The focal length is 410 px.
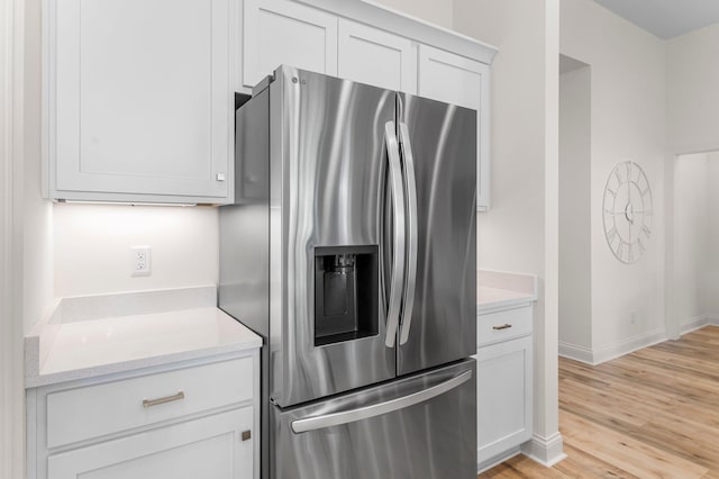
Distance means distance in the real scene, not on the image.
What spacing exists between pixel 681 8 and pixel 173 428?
517 centimetres

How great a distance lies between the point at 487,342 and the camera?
2.03 m

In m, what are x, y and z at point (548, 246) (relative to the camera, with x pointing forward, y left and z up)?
(2.21, -1.02, -0.04)

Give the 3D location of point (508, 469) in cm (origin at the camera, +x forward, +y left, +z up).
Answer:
(216, -78, -121)

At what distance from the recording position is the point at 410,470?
60.4 inches

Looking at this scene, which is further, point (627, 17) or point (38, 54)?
point (627, 17)

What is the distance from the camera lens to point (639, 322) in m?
4.25

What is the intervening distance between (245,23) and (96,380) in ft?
4.46

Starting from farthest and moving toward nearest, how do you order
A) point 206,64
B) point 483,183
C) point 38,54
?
point 483,183 > point 206,64 > point 38,54

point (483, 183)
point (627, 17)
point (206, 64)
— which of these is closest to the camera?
point (206, 64)

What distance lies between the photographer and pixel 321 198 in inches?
52.5

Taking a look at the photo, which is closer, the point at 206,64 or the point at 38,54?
the point at 38,54

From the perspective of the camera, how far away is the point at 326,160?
1.34 metres

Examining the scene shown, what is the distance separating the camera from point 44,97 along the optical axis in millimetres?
1275

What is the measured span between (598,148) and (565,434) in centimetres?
255

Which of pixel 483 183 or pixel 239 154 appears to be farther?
pixel 483 183

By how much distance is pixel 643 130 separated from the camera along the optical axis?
4.25 m

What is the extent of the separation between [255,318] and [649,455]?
2309 millimetres

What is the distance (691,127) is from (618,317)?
2.20 m

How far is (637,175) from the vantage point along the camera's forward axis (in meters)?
4.20

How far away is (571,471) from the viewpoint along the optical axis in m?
2.13

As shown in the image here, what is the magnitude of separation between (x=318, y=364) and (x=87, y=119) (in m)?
1.10

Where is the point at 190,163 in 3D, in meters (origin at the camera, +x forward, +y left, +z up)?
(1.52, 0.63, 0.28)
